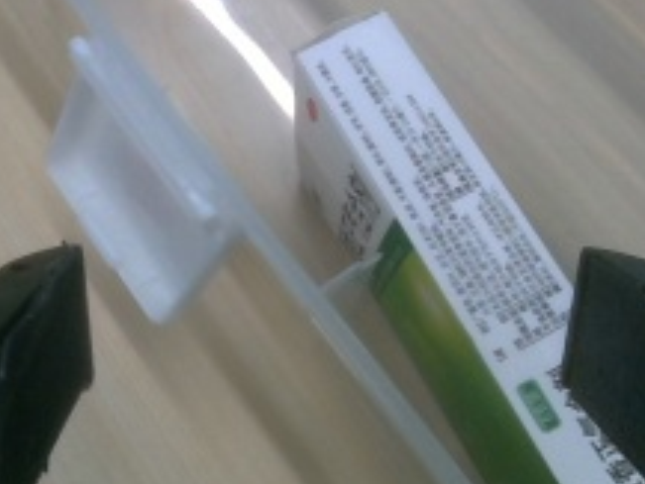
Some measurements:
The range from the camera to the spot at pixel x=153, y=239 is 18.3 cm.
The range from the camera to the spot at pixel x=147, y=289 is 19.1 cm.
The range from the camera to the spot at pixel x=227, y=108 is 26.7 cm.
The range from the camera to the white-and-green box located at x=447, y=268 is 15.5 cm.
